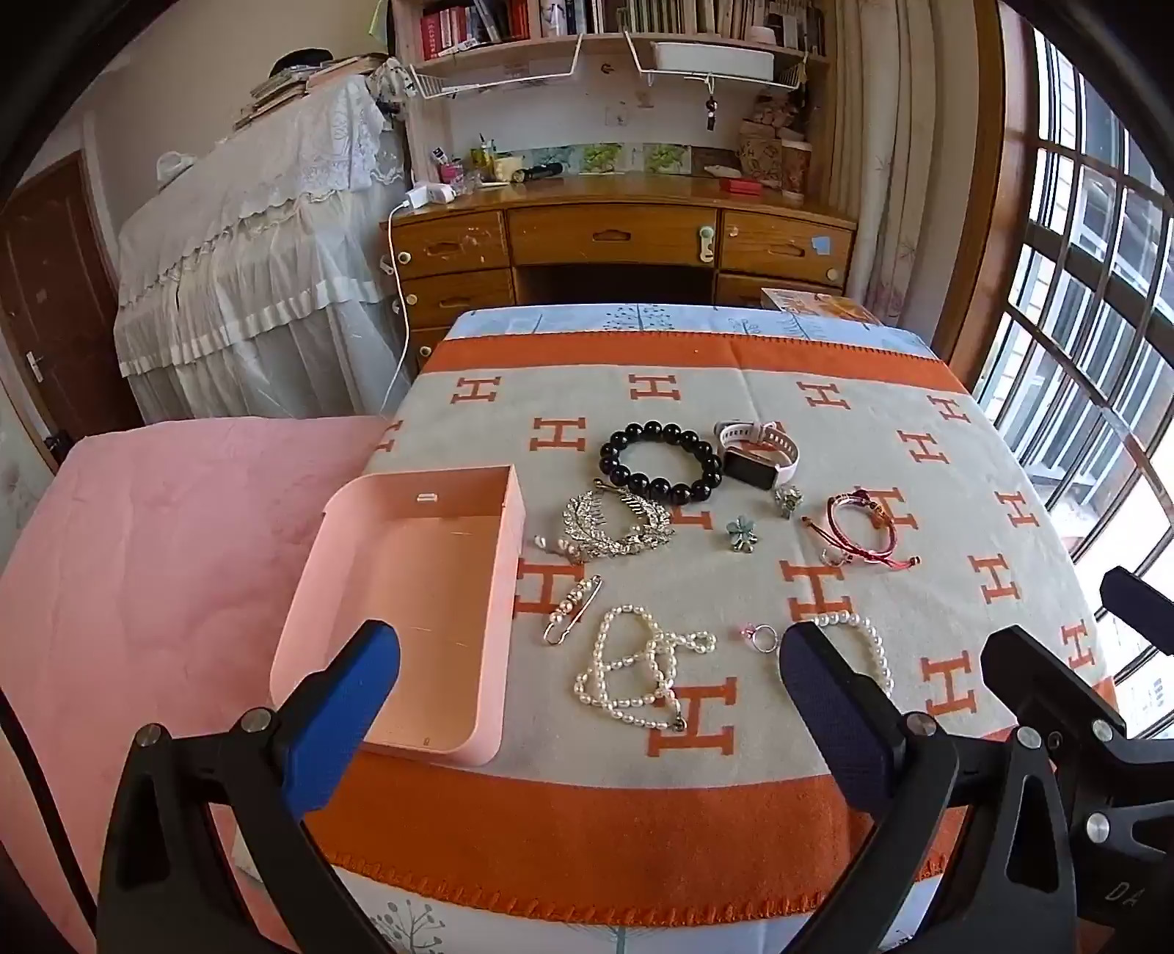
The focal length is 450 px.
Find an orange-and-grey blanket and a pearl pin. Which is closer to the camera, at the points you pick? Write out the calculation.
Orange-and-grey blanket: at (734, 807), depth ≈ 17.8 cm
Pearl pin: at (573, 609), depth ≈ 26.6 cm
Comparison: 17.8 < 26.6
Answer: orange-and-grey blanket
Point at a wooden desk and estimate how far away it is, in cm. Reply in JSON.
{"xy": [616, 235], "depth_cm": 91.4}
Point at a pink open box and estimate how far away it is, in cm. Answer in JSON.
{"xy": [417, 587], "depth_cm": 27.9}
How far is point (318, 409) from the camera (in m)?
1.27
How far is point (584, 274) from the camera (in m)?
1.03
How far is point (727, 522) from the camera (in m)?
0.30
